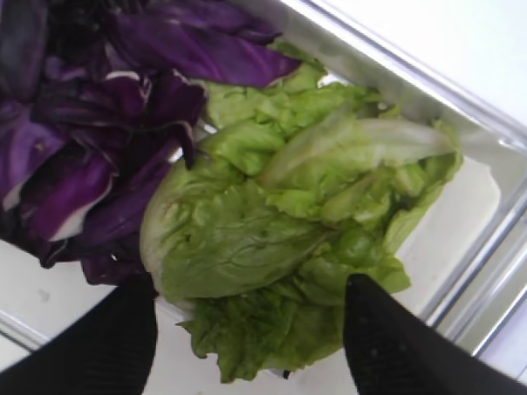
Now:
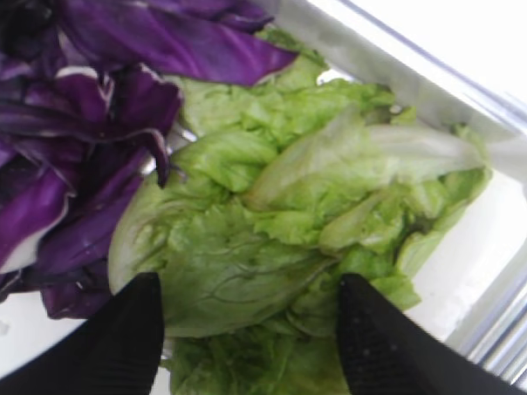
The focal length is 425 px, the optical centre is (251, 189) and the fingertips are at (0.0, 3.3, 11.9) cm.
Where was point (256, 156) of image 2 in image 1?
[267, 144]
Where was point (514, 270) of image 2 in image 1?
[483, 243]
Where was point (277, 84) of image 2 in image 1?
[285, 86]
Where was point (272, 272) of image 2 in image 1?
[280, 243]
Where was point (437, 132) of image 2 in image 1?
[415, 124]
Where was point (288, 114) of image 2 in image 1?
[293, 110]
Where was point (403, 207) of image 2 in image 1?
[390, 189]
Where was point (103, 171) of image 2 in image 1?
[138, 158]
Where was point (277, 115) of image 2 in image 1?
[285, 111]
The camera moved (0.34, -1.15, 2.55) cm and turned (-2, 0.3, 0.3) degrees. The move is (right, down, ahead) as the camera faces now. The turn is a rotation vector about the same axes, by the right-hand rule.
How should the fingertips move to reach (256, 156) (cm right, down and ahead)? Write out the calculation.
Match in image 1: (267, 144)
Lens distortion: small
With the camera's turn undone = (267, 144) rotated by (2, -0.3, -0.3) degrees = (265, 129)
Disparity in y = 129 - 156 = -27 px
Pixels from centre = 129 - 189 = -60 px
Depth = (focal length × move down - pixels from centre × move ahead) / disparity = (425 × (-1.15) - (-60) × 2.55) / (-27) = (-488.75 - (-153)) / (-27) = -335.75 / (-27) = 12.4 cm
Right of the camera = (x - centre x) × depth / focal length = (256 - 251) × 12.4 / 425 = 0.1 cm
Down from the camera = (y - centre y) × depth / focal length = (156 - 189) × 12.4 / 425 = -1.0 cm
Offset = (right, down, depth) - fingertips = (0.1, -1.0, 12.4) - (0.0, 3.3, 11.9) = (0.1, -4.3, 0.5) cm
If I closed now, would that point be between the fingertips? no
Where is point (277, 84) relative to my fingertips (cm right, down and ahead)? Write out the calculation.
Match in image 1: (285, 86)
Lens distortion: small
With the camera's turn undone = (285, 86) rotated by (2, -0.3, -0.3) degrees = (282, 70)
Disparity in y = 70 - 84 = -14 px
Pixels from centre = 70 - 189 = -119 px
Depth = (focal length × move down - pixels from centre × move ahead) / disparity = (425 × (-1.15) - (-119) × 2.55) / (-14) = (-488.75 - (-303.45)) / (-14) = -185.3 / (-14) = 13.2 cm
Right of the camera = (x - centre x) × depth / focal length = (277 - 251) × 13.2 / 425 = 0.8 cm
Down from the camera = (y - centre y) × depth / focal length = (84 - 189) × 13.2 / 425 = -3.3 cm
Offset = (right, down, depth) - fingertips = (0.8, -3.3, 13.2) - (0.0, 3.3, 11.9) = (0.8, -6.6, 1.3) cm
If I closed now, would that point be between the fingertips? no
